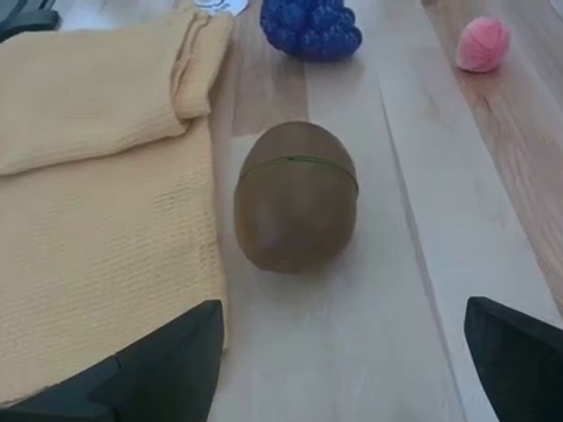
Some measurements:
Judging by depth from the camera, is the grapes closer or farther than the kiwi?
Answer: farther
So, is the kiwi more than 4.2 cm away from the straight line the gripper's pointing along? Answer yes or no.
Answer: no
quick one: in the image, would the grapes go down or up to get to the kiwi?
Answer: down
